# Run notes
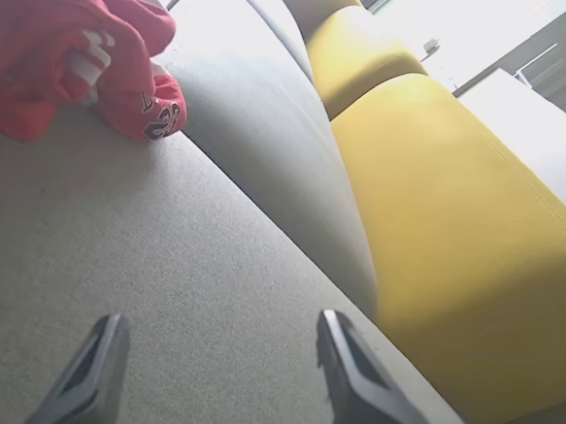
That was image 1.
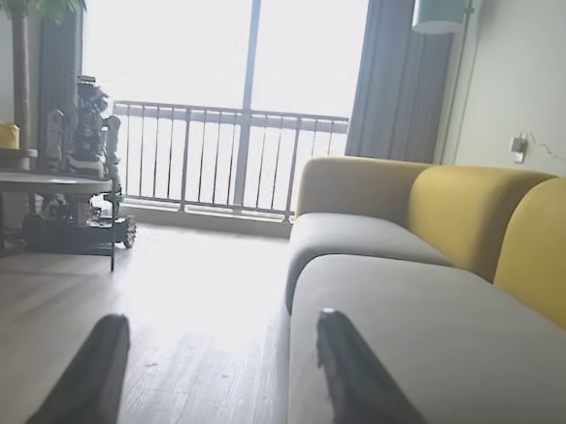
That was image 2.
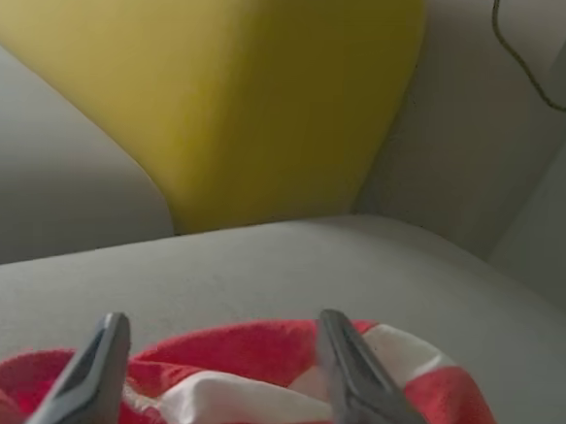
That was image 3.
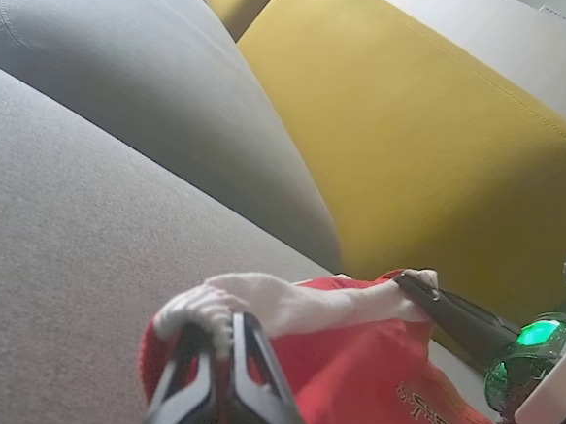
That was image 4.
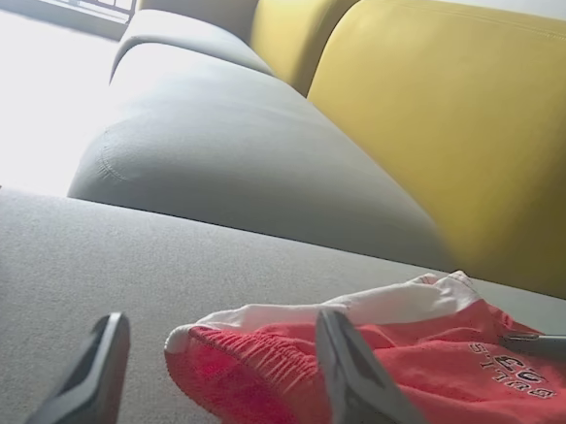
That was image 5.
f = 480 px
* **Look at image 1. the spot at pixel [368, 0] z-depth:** 340 cm
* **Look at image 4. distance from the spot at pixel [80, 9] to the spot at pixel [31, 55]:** 11 cm
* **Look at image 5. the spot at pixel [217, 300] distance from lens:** 32 cm
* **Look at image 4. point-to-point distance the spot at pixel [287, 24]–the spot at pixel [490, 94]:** 66 cm
